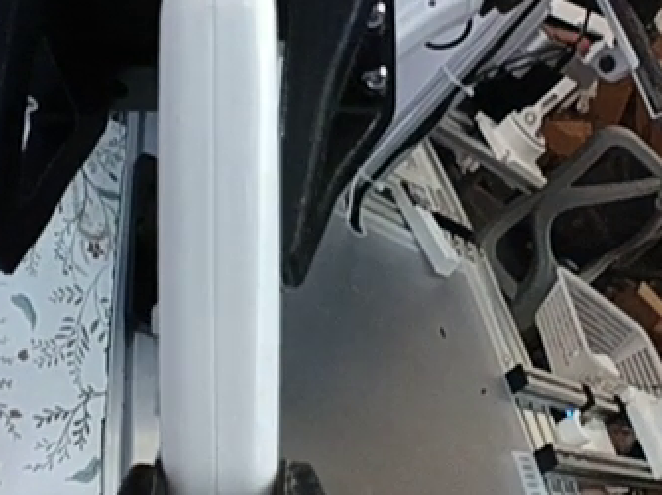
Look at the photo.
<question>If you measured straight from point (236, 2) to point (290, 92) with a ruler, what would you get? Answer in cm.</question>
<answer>4.2 centimeters.</answer>
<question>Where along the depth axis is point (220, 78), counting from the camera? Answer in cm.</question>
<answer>9.0 centimeters.</answer>
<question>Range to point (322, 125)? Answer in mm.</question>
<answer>130 millimeters.</answer>
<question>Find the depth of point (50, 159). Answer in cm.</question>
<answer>16.7 centimeters.</answer>
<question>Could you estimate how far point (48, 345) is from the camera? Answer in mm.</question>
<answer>417 millimeters.</answer>
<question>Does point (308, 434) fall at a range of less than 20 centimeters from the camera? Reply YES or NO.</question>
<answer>NO.</answer>
